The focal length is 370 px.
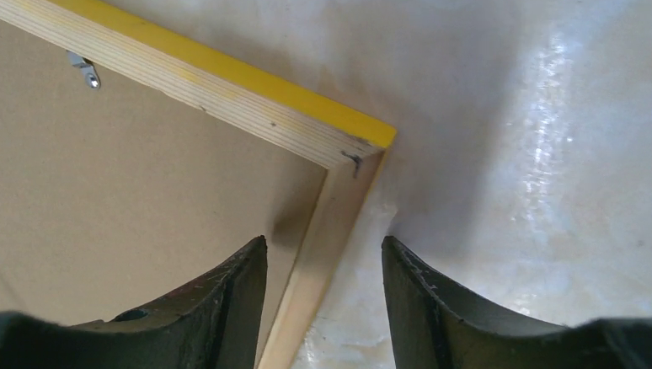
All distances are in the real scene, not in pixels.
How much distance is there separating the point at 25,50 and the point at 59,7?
0.119 ft

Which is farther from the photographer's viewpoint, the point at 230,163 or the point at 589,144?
the point at 230,163

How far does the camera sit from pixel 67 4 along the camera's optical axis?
0.459ft

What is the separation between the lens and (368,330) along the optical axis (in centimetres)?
17.7

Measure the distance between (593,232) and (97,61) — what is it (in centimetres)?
19.6

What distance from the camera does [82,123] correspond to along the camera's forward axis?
0.168 m

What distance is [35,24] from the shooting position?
0.146m

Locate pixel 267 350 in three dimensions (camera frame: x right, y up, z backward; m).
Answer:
(-0.033, -0.094, -0.205)

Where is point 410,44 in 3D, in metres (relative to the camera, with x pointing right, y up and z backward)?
(0.027, 0.044, -0.114)

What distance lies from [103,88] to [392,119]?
0.123 meters

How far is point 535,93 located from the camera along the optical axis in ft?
0.355

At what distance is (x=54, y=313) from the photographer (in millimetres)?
248

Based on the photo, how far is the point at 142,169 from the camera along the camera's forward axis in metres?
0.170

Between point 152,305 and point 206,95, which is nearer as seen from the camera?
point 152,305

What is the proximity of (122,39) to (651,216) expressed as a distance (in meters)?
0.192

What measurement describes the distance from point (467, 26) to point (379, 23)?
1.03 inches

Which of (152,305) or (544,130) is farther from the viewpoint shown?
(544,130)

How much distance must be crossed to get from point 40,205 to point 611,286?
10.70 inches

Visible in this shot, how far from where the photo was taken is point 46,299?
24.4cm

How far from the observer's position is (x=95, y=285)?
0.221m

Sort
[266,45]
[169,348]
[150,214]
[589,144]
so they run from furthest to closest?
[150,214] > [266,45] > [589,144] > [169,348]

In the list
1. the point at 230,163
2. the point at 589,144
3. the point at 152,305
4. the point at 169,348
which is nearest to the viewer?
the point at 169,348

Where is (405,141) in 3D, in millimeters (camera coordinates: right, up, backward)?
(28, 15, -128)
